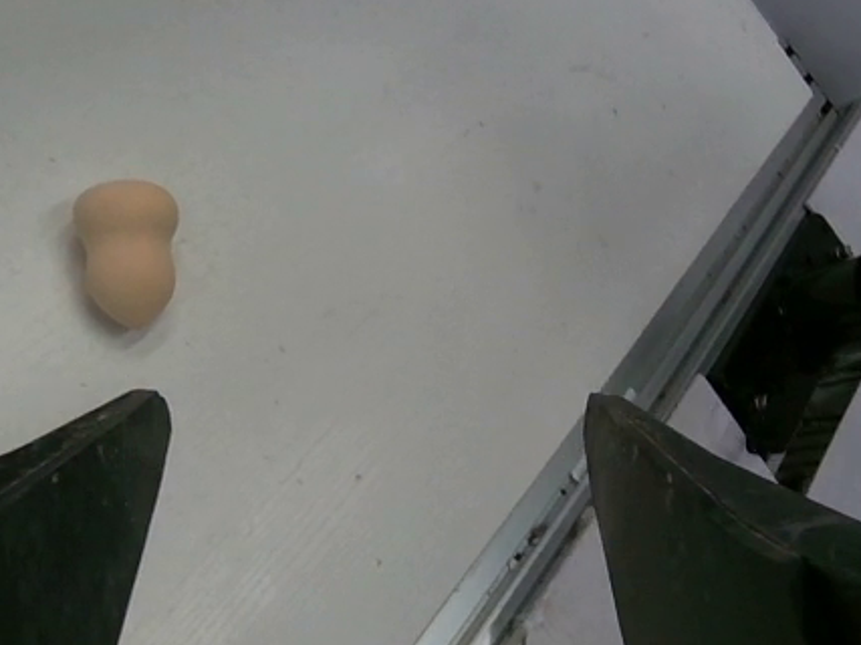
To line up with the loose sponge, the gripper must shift left.
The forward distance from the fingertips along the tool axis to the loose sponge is twelve centimetres.
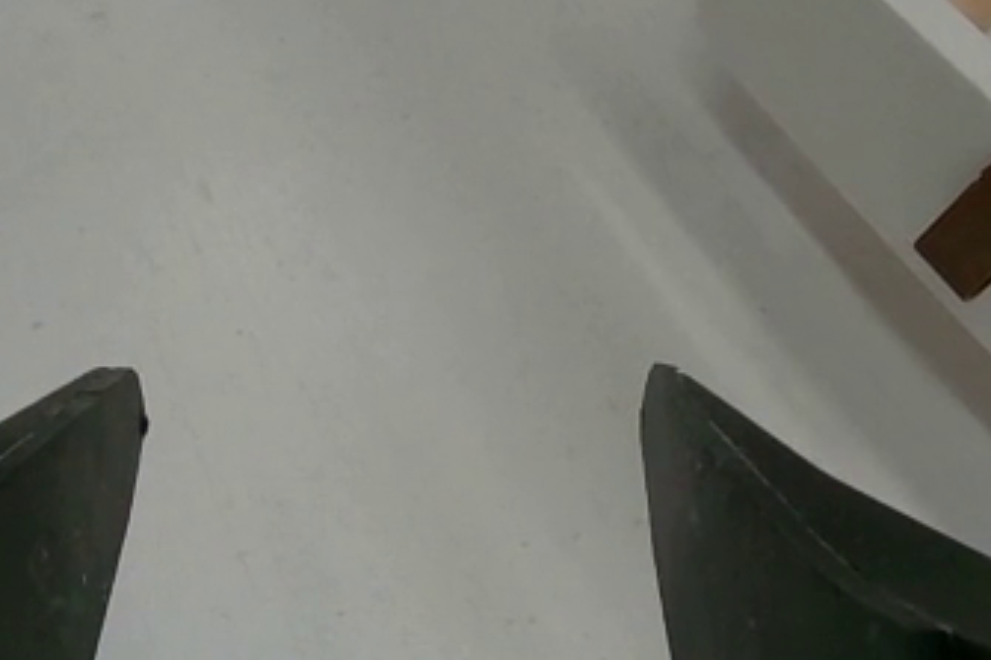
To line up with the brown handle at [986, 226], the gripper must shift right.
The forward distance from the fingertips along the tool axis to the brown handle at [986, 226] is eleven centimetres.
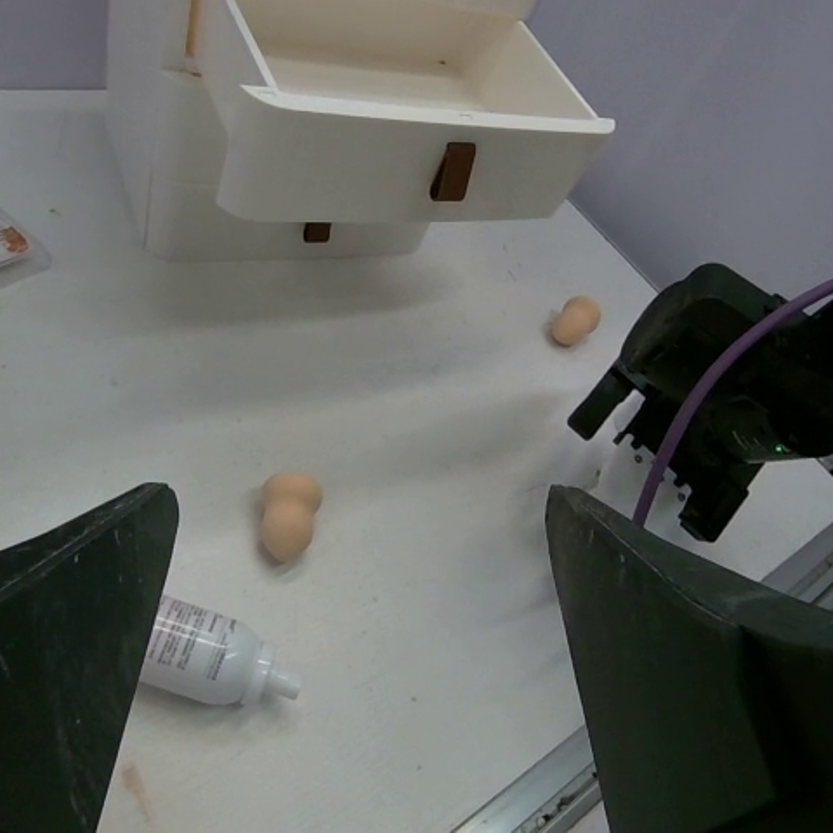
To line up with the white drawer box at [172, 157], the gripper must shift left.
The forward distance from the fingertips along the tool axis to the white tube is five centimetres.
